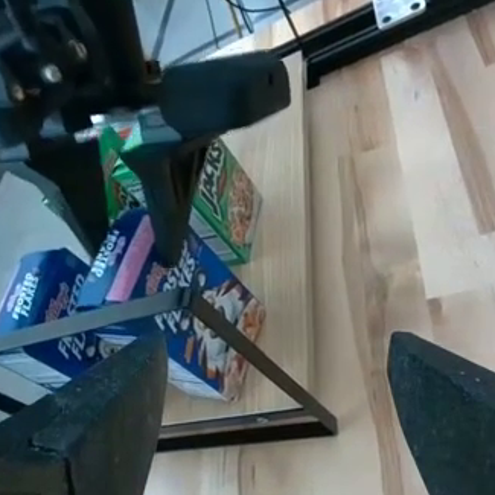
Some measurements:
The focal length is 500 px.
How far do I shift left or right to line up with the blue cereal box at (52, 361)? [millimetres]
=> About 119 mm left, I think.
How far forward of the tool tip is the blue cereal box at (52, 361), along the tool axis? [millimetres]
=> Around 158 mm to go.
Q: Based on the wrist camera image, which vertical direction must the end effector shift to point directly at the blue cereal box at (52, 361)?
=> Down, as the camera sees it.
